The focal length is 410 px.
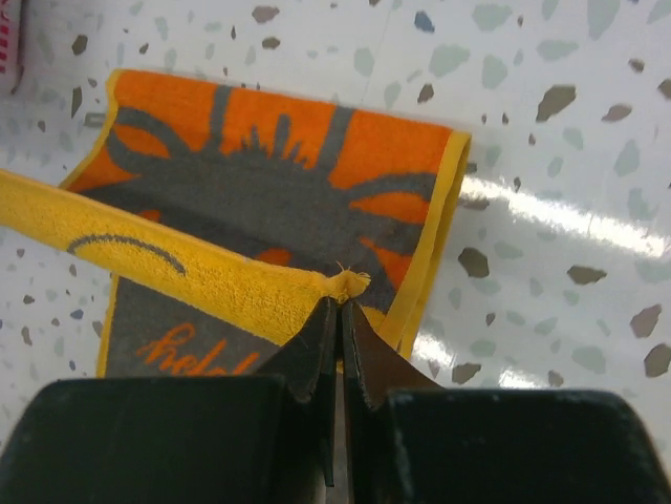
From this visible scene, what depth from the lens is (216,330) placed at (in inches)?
12.48

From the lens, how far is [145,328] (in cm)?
34.0

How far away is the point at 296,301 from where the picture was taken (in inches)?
6.08

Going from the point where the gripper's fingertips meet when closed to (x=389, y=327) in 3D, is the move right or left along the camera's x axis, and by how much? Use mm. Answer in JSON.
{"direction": "right", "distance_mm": 23}

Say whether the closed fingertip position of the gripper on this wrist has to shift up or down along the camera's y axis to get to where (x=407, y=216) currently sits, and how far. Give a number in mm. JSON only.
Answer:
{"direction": "up", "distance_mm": 41}

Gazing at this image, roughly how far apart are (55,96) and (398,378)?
40.9 cm

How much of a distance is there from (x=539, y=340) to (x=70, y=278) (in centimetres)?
38.2

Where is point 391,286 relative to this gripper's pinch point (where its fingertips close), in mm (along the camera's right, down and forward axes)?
(26, -4, 64)

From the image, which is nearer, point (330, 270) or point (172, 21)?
point (330, 270)

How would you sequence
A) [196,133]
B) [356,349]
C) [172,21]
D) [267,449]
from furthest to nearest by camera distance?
[172,21], [196,133], [356,349], [267,449]

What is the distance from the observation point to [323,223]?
0.815 feet

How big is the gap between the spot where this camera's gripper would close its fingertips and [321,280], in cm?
1.2

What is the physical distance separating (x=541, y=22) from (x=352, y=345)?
231 millimetres

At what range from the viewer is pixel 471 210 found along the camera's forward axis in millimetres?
253

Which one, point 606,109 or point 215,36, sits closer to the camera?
point 606,109

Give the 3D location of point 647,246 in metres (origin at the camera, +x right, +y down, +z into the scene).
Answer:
(0.168, -0.007, 0.225)

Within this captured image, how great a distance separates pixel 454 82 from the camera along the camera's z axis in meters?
0.249

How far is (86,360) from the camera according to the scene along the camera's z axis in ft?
1.208

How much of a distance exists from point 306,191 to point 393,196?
2.21 inches

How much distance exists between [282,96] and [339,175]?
2.80 inches

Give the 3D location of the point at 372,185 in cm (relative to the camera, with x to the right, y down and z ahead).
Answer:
(1.7, -4.3, 24.4)

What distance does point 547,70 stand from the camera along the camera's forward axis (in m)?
0.232

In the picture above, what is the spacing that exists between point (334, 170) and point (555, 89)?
0.134m

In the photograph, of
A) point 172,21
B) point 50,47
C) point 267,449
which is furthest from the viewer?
point 50,47

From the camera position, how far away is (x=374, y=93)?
265 mm

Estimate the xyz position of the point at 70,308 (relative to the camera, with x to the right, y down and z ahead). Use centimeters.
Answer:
(-24.7, 4.5, 36.8)

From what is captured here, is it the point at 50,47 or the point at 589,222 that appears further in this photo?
the point at 50,47
